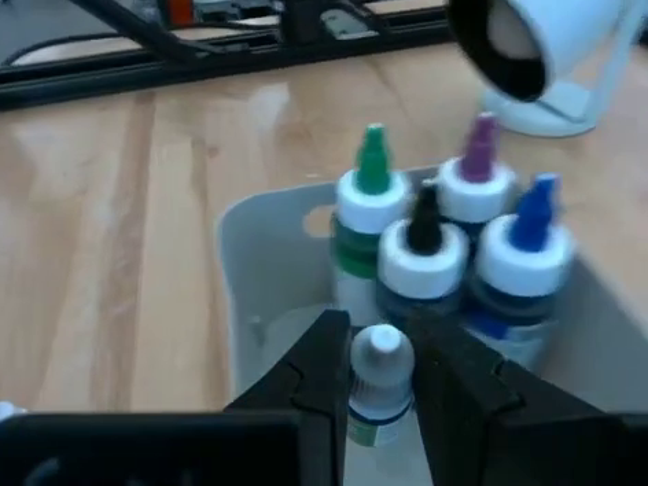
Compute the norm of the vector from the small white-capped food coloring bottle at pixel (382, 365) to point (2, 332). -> 0.260 m
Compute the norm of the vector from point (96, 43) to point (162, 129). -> 0.237 m
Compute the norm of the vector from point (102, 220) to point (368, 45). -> 0.348 m
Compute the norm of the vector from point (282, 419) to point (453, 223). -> 0.146 m
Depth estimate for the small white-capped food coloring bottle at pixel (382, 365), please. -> 0.091 m
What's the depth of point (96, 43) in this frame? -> 0.552 m
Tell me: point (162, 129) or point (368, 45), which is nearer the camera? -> point (162, 129)
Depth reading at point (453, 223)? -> 0.170 m
